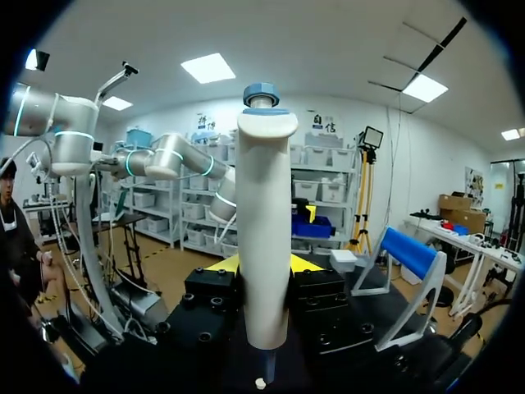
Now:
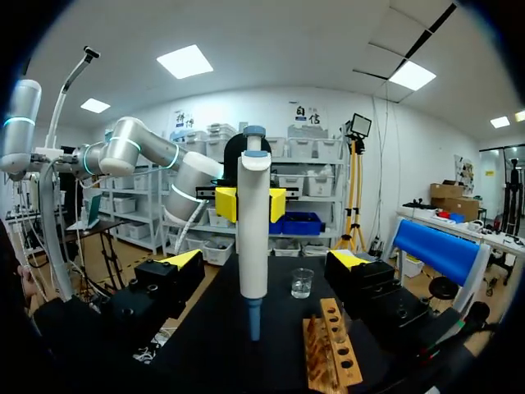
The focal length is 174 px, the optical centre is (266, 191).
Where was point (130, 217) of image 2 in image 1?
[150, 211]
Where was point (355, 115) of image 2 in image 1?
[368, 127]
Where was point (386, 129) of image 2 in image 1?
[398, 139]
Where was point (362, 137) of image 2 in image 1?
[374, 148]
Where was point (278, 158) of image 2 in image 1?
[295, 165]
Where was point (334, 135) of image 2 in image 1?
[348, 145]
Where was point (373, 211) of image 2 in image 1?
[382, 218]
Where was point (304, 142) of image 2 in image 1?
[320, 150]
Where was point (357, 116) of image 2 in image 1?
[369, 129]
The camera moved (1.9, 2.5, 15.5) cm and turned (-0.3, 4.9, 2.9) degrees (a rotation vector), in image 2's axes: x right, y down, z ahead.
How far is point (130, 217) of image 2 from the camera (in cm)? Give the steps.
Match in image 1: (150, 211)
Lens distortion: too large to triangulate
Depth by eye ≈ 214.4 cm
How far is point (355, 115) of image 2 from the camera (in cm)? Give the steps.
Match in image 1: (368, 127)
Lens distortion: too large to triangulate
Depth by eye ≈ 143.0 cm
